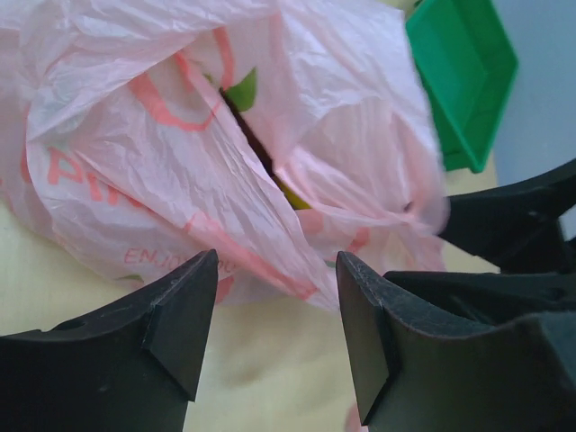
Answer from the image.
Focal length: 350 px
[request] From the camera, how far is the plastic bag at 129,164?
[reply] 18.8 cm
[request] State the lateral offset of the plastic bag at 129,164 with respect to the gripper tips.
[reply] left: 8.0 cm
